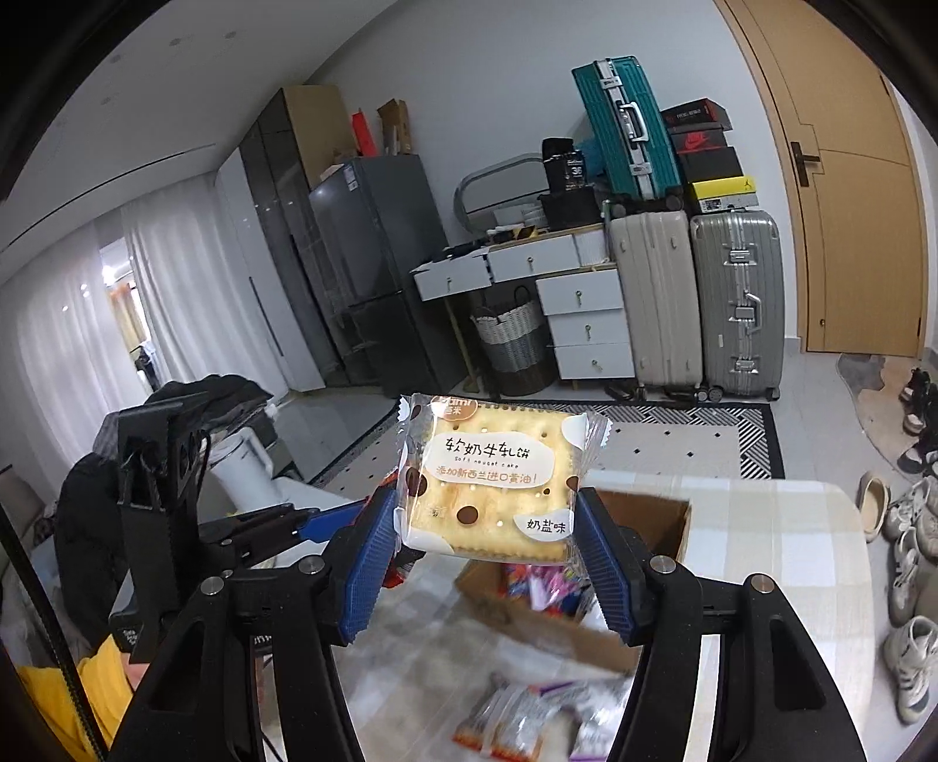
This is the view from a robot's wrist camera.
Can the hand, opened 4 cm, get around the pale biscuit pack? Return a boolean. False
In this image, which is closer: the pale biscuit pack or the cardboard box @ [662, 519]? pale biscuit pack
